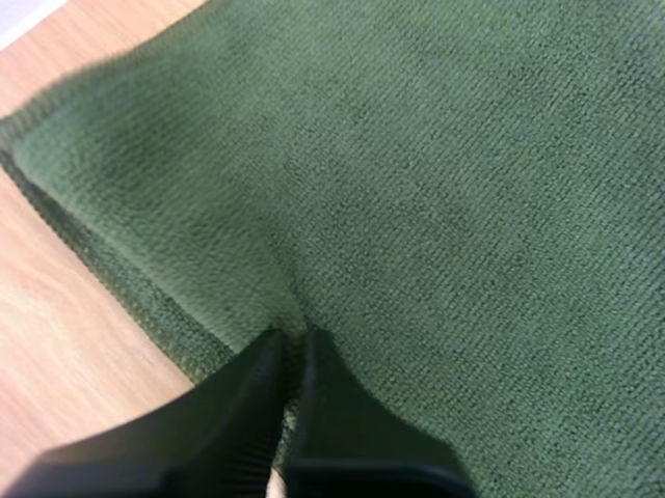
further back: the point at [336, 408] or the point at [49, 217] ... the point at [49, 217]
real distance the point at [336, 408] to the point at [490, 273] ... 74 millimeters
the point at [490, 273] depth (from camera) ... 125 millimeters
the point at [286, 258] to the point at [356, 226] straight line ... 25 millimeters
